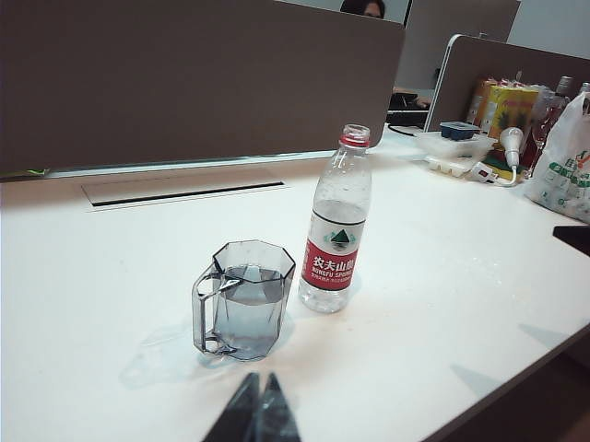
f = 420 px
**Question:** Cropping away the lower part of the picture bit by bit, which of the mug or the bottle at (343, 191) is the last to remain?
**Answer:** the bottle

**Question:** An arrow in the image starts at the mug and ends at the bottle at (343, 191). Ignoring vertical movement, which way does it point, left or right?
**Answer:** right

**Question:** Turned a quarter turn clockwise, would the mug sit above the bottle at (343, 191) in the picture?
**Answer:** yes

